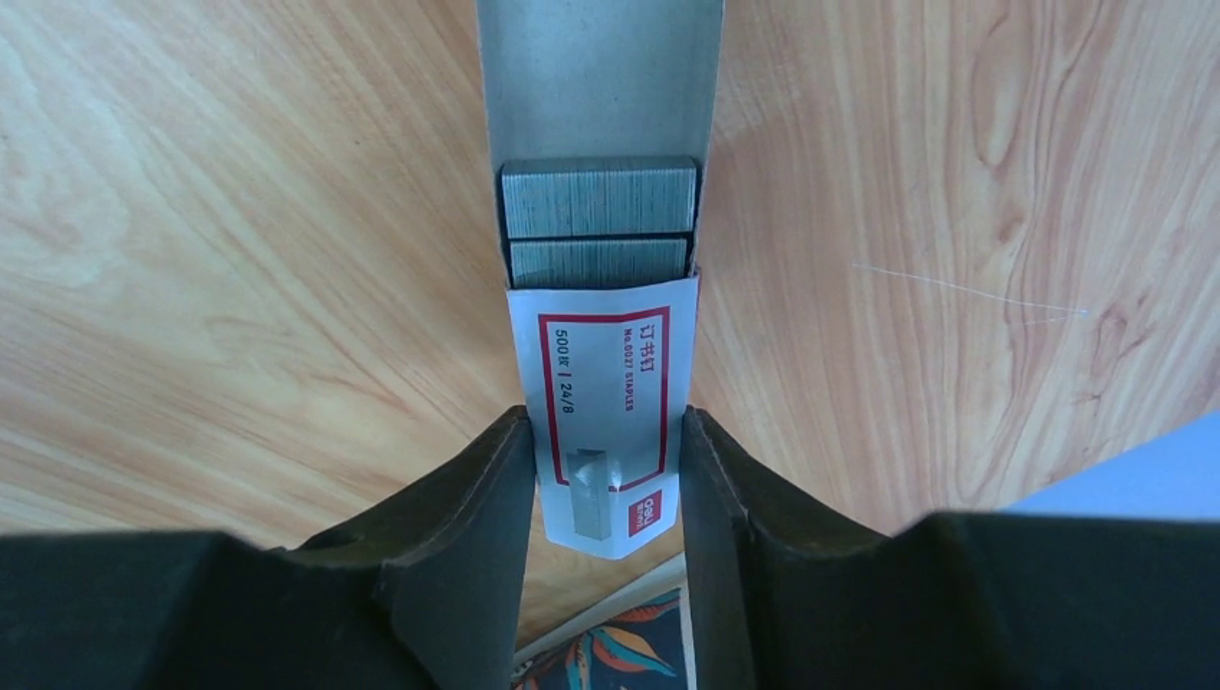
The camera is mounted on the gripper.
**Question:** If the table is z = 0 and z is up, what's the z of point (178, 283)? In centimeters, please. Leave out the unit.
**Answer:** 0.0

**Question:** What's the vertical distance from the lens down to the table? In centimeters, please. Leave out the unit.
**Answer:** 11.7

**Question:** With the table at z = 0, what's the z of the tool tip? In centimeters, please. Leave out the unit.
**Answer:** 2.7

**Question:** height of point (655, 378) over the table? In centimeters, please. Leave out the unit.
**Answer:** 3.8

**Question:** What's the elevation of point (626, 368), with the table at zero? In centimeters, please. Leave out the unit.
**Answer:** 3.7

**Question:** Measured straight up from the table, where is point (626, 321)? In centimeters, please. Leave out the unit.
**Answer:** 3.4

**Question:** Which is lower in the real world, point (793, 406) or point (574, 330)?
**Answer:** point (793, 406)

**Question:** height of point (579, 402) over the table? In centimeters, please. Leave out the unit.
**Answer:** 3.6

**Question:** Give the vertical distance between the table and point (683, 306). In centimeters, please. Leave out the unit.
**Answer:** 3.3

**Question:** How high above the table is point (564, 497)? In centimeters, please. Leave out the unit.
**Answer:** 4.2

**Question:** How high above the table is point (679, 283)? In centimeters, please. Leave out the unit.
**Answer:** 3.2

